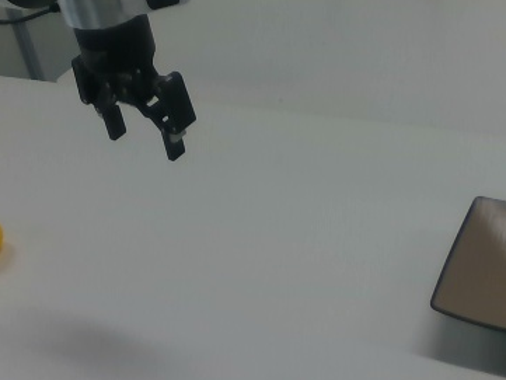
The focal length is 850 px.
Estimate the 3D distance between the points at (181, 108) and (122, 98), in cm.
7.0
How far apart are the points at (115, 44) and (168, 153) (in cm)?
13.9
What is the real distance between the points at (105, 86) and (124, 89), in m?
0.029
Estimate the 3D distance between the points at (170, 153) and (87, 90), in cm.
12.2
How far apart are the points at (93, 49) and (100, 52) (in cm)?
0.8
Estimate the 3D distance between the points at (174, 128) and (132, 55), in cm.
8.6
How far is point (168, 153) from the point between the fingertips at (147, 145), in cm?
4.9
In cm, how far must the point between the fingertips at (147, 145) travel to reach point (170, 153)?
5.1
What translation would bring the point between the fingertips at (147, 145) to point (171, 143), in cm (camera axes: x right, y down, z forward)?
3.1, -0.1, -4.5
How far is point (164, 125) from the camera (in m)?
0.883
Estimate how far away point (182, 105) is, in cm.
87.7
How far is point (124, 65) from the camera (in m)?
0.848
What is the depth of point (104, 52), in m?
0.838
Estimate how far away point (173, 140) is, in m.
0.898
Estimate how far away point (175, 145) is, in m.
0.900
